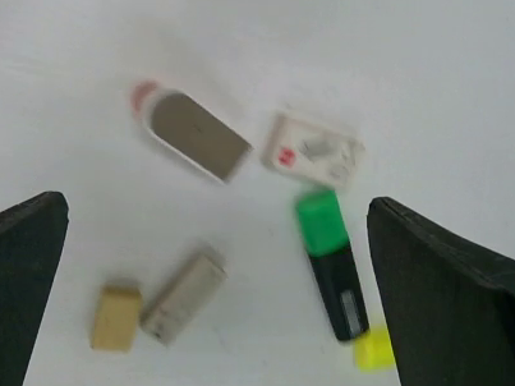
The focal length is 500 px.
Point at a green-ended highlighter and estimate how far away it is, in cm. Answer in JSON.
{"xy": [323, 231], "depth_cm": 29.9}
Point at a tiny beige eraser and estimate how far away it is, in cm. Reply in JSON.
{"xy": [119, 304], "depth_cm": 27.5}
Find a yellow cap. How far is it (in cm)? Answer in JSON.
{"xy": [372, 347], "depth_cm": 33.3}
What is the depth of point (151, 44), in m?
0.265
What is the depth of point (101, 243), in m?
0.276
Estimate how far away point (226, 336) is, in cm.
30.9
